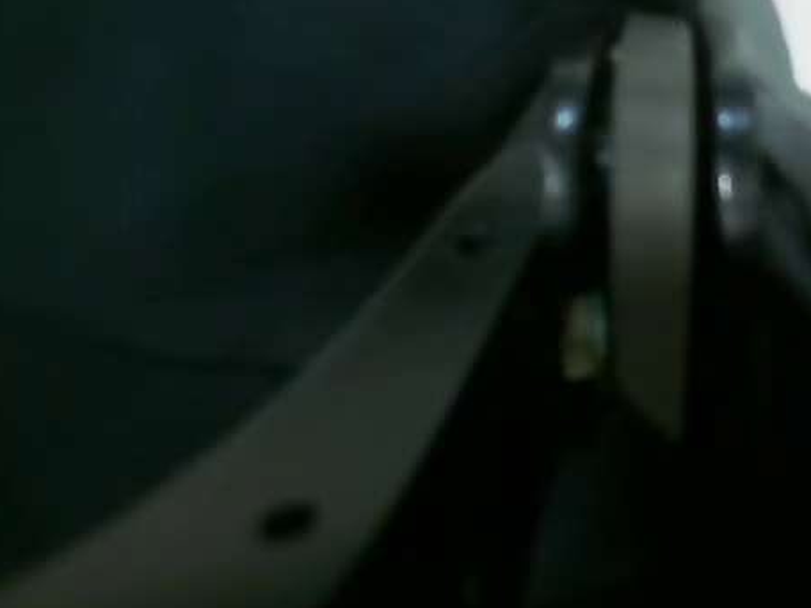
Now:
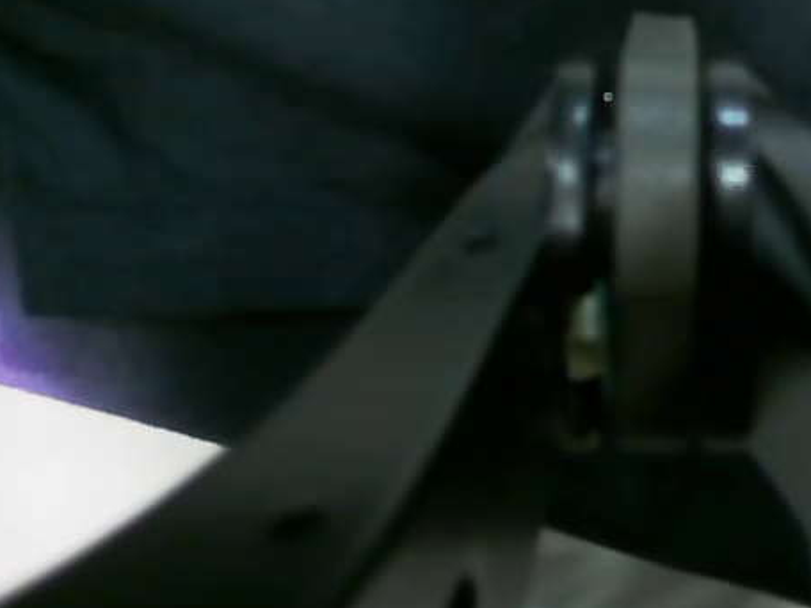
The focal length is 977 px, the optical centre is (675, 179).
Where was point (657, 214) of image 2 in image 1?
moved
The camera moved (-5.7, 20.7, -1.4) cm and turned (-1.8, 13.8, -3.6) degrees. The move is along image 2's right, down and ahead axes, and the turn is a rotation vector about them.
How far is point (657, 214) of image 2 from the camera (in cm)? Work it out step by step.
Match in image 1: it moved, so can't triangulate
Depth: about 9.6 cm
